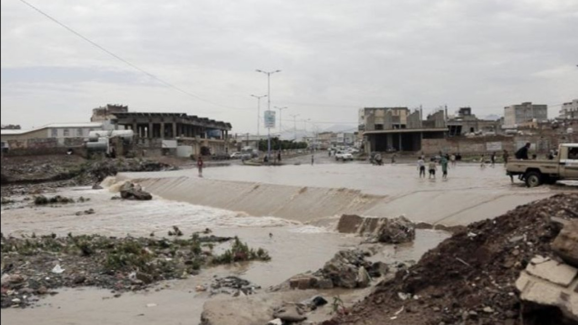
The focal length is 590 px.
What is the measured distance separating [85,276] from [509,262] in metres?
8.99

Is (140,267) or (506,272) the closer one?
(506,272)

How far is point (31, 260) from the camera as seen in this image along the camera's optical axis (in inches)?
539

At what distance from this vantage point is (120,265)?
13336 mm

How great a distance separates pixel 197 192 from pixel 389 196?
16151 mm

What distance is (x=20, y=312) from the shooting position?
991 centimetres

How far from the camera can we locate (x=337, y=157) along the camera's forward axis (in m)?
75.6

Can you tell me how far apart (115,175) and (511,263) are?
5568 centimetres

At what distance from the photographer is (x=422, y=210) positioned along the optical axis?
20.6 meters

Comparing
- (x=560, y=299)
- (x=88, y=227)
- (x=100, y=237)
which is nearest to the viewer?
(x=560, y=299)

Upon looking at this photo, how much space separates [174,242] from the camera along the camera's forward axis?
17781 millimetres

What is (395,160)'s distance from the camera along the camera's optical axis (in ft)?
209

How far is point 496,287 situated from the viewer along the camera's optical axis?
675 centimetres

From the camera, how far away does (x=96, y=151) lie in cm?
7288

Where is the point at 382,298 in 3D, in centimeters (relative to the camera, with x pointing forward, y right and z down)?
(786, 124, 181)

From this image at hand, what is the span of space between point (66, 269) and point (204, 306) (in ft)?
19.0

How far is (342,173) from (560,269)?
37.6 meters

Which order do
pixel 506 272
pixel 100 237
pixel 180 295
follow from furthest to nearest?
pixel 100 237 > pixel 180 295 > pixel 506 272

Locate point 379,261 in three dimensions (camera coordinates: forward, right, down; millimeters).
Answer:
(13500, 2072, 2260)

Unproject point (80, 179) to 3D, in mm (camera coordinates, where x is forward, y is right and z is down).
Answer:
(56656, -19972, 1661)

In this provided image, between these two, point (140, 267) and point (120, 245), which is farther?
point (120, 245)

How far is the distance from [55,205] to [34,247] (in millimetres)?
20670
